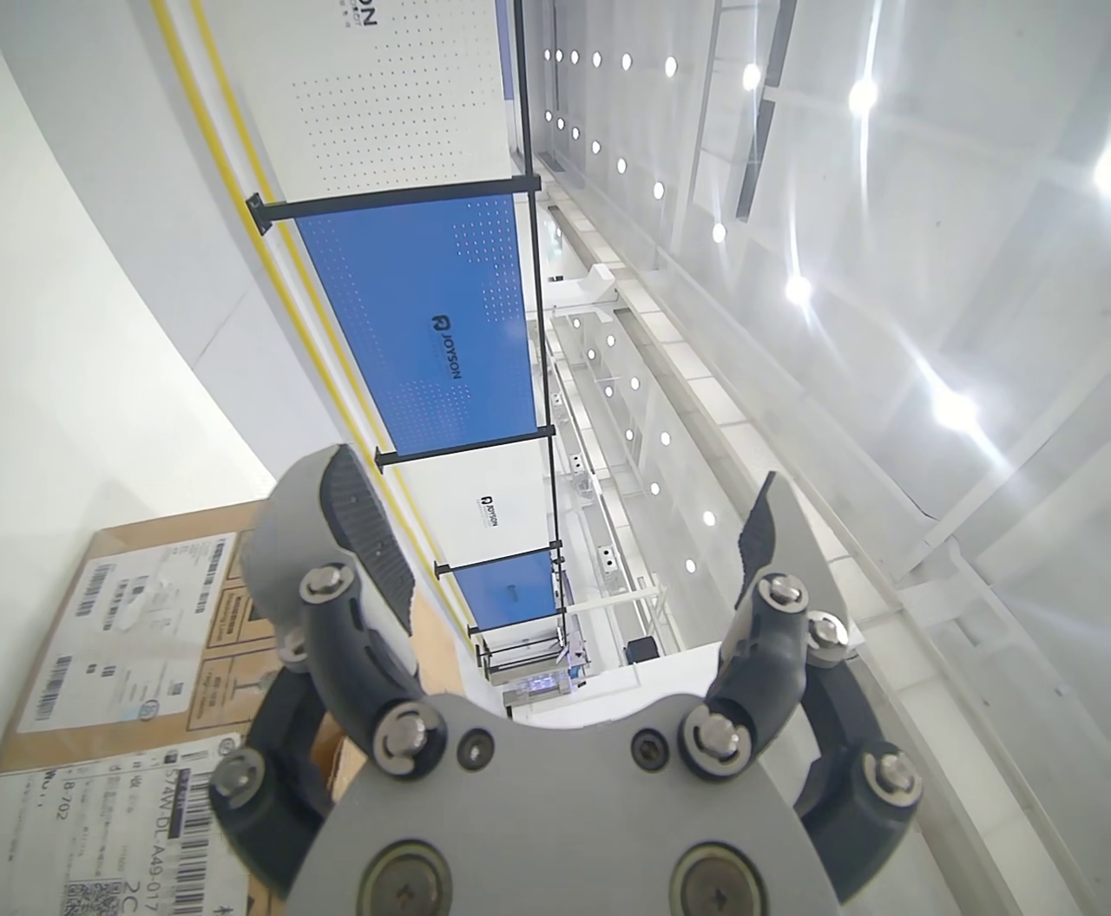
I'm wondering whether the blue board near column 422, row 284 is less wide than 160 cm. Yes
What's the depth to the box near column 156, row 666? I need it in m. 0.190
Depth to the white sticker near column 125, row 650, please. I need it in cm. 19.6
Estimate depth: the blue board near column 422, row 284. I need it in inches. 78.0
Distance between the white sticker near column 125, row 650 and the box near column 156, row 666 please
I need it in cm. 2.5
